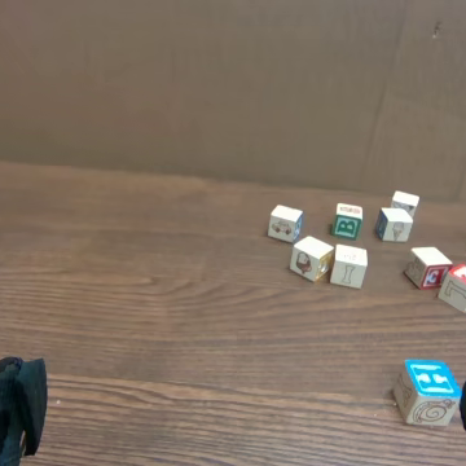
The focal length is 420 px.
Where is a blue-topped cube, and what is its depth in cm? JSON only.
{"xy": [427, 387], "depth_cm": 27.9}
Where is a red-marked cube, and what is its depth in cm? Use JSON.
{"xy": [464, 285], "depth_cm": 39.3}
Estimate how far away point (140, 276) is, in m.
0.41
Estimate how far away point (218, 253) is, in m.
0.46
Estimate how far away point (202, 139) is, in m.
0.62
